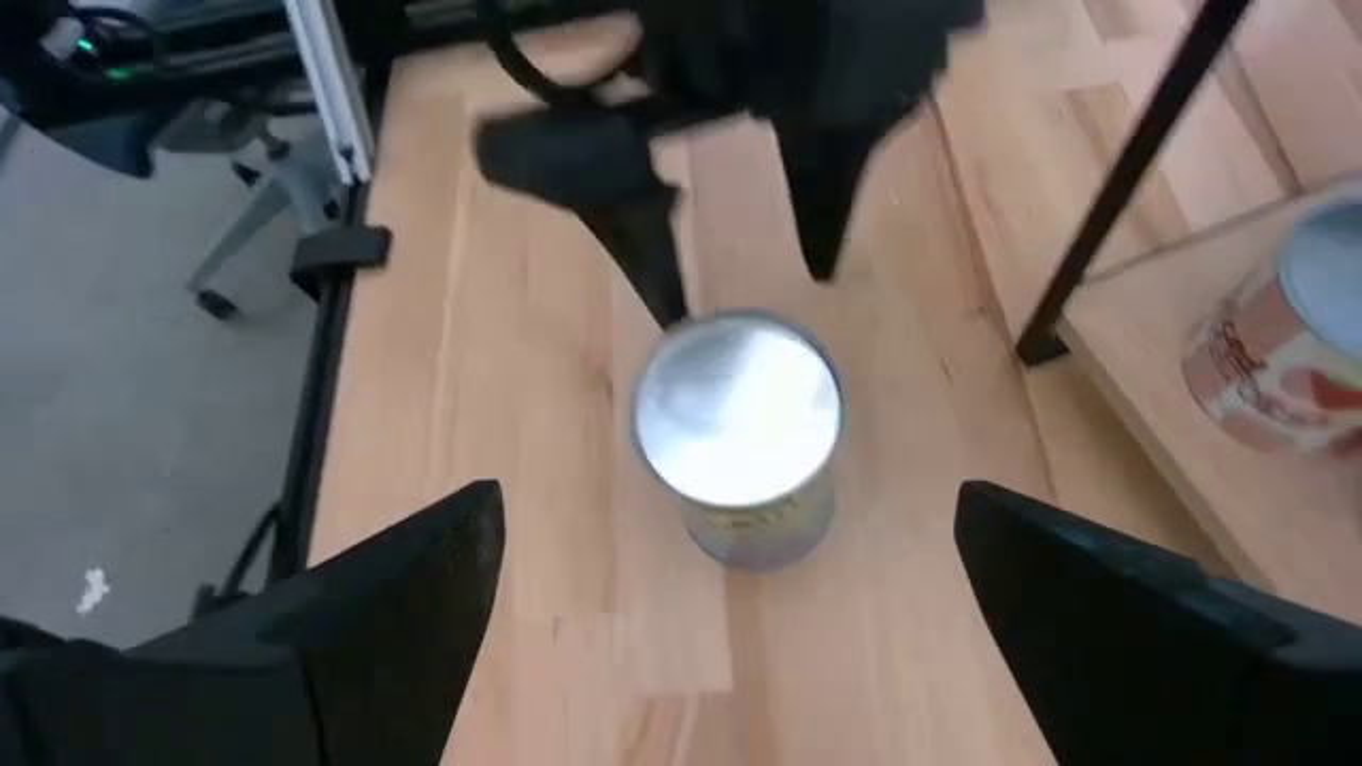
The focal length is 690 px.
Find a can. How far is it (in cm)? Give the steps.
Position in the image: (739, 390)
Edges: (633, 427), (834, 449)
Size in pixels = √((834 − 633)² + (449 − 427)²) = 202 px
Actual size ≈ 6.3 cm
Distance from the camera = focal length × actual size ÷ size in pixels = 690 × 6.3 ÷ 202 = 21.5 cm
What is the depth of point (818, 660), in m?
0.266
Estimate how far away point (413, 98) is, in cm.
45.2
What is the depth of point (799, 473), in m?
0.202
